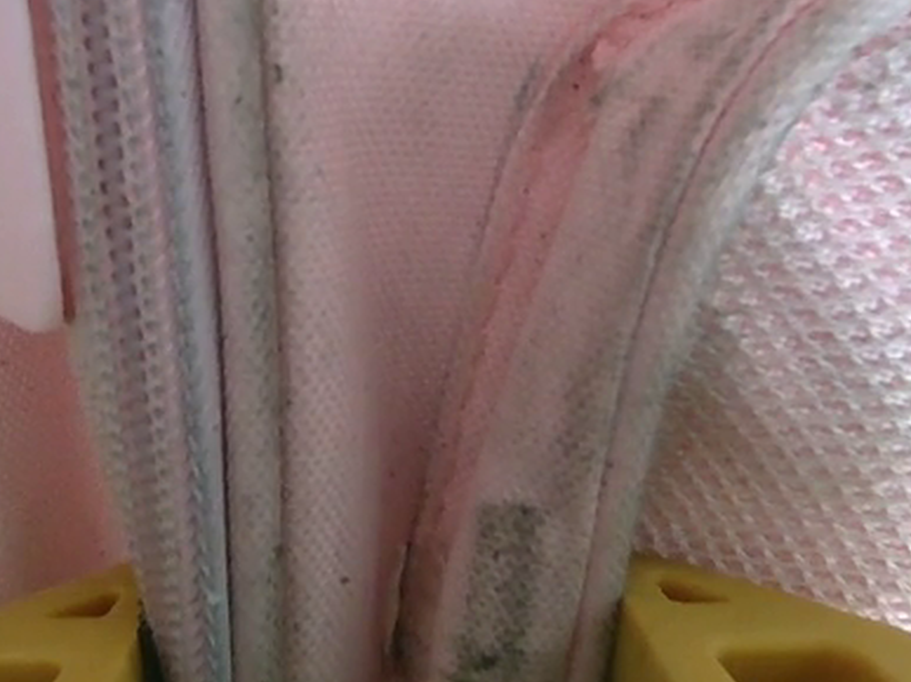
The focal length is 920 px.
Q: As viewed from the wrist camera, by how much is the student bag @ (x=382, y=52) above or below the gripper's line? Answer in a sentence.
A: In the wrist view, the vertical jog that puts the tool tip in line with the student bag @ (x=382, y=52) is 2.0 inches up.
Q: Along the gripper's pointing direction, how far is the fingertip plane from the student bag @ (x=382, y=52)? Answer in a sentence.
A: The fingertips would draw even with the student bag @ (x=382, y=52) after a forward move of 0.6 inches.
